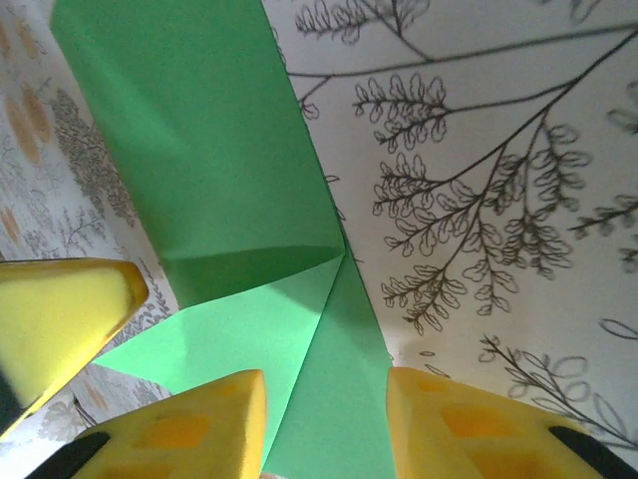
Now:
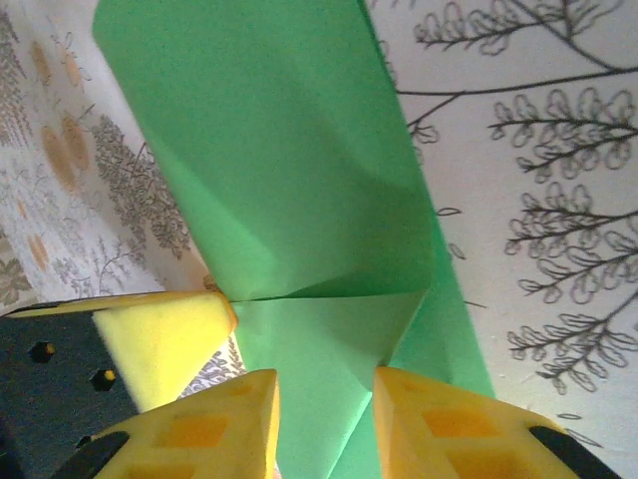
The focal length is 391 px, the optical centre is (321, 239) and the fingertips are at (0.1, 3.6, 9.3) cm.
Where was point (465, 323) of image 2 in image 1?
[357, 279]
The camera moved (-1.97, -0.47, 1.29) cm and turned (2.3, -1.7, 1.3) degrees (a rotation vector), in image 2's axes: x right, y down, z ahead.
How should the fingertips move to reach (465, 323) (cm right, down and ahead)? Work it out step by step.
Same point in image 1: (357, 279)
Lens distortion: small
Corrected for the turn = (357, 279) rotated by (-2.3, 1.7, -1.3) degrees = (370, 294)
Parallax in x = 370 - 465 = -95 px
Pixels from centre = 370 - 321 = 49 px
Depth = (focal length * move right - pixels from centre * move ahead) / parallax = (391 * (-1.97) - 49 * 1.29) / (-95) = (-770.27 - 63.21) / (-95) = -833.48 / (-95) = 8.8 cm
Right of the camera = (x - centre x) * depth / focal length = (465 - 321) * 8.8 / 391 = 3.2 cm
Down from the camera = (y - centre y) * depth / focal length = (323 - 239) * 8.8 / 391 = 1.9 cm
Offset = (right, down, depth) - fingertips = (3.2, 1.9, 8.8) - (0.1, 3.6, 9.3) = (3.1, -1.7, -0.5) cm
Between the fingers? maybe
